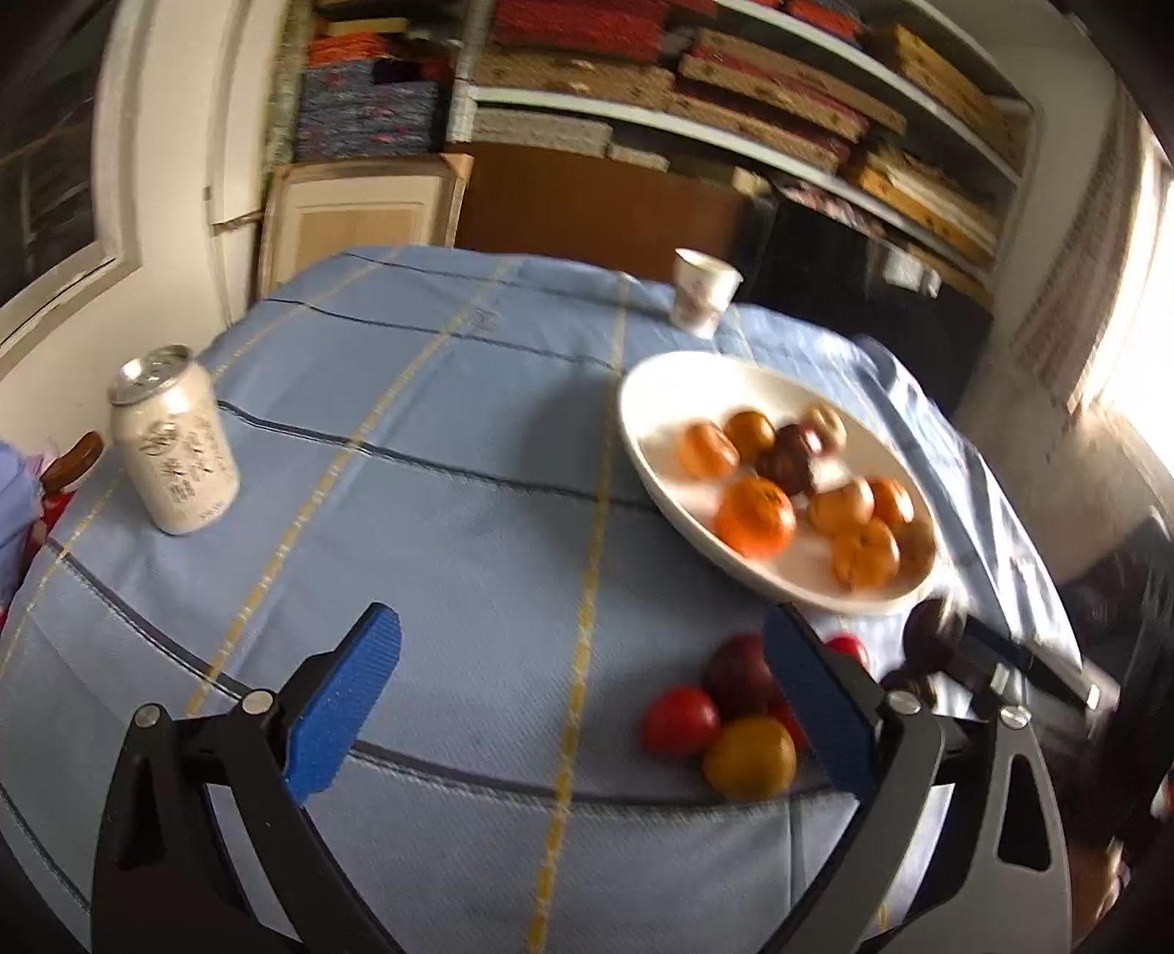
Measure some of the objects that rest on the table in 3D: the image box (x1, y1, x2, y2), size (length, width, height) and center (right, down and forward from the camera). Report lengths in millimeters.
yellow fruit: [703, 716, 797, 801], [38, 30, 31], [62, 116, 146] mm
red tomato: [641, 686, 721, 758], [28, 25, 26], [36, 100, 159] mm

